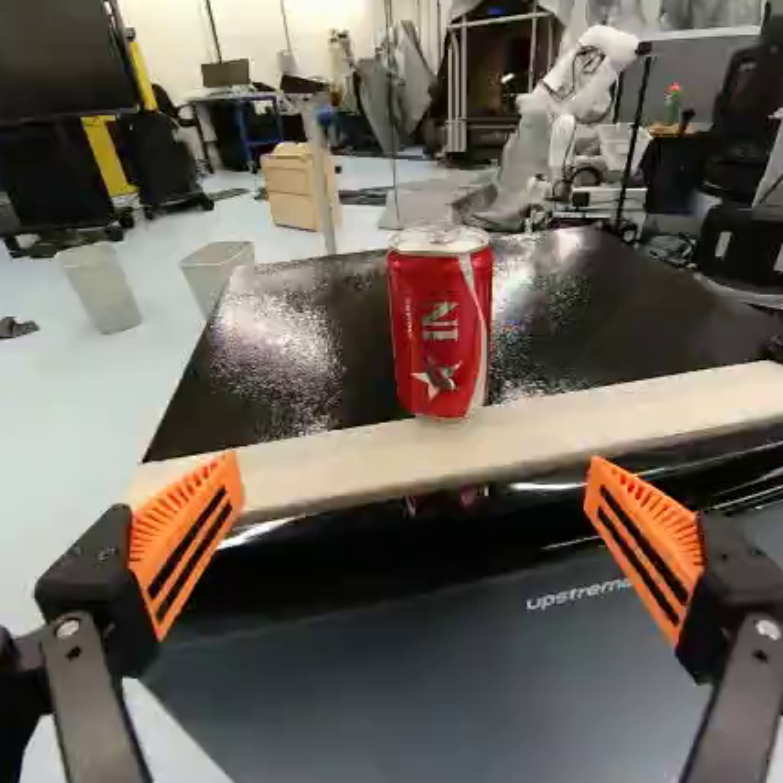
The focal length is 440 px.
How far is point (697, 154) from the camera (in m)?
2.402
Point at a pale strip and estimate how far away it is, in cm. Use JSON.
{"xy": [370, 463], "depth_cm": 24.0}
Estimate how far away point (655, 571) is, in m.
0.133
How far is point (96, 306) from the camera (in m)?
2.117
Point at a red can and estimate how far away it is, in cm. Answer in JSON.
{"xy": [439, 266], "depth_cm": 21.3}
